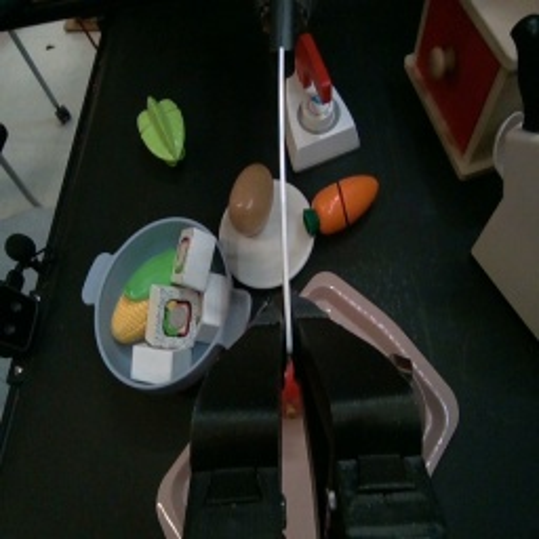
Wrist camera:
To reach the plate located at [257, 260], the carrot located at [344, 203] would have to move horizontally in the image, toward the left.
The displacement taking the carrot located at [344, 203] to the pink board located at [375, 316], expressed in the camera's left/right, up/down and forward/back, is 2.2 centimetres right, 7.9 centimetres down and 2.8 centimetres back.
